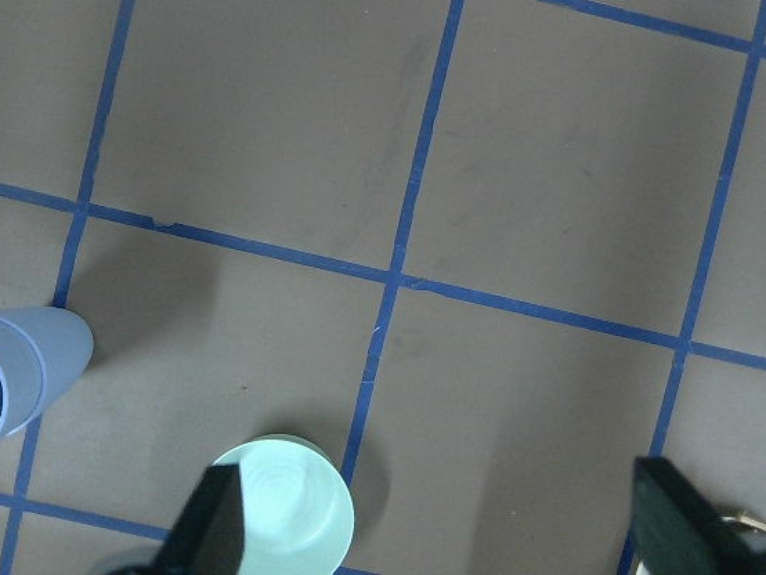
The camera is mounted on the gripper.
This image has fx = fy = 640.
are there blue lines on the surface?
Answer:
yes, there are
Which way should the end effector shift to line up with the cups at (3, 380), left or right? Tell me briefly.
Answer:
That's left.
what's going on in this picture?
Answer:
a gripper's two dark, blurry fingers are over a grey surface marked with a grid of blue lines, with a pale green round container near the bottom, a light blue cup at the left and a partly hidden metallic item at the lower right.
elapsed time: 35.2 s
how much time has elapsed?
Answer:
35.2 s
Looking at this photo, what's the depth of the cups at (3, 380) in cm? Tell me briefly.
Answer:
It's 35.5 cm away.
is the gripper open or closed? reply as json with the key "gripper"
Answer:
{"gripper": "open"}
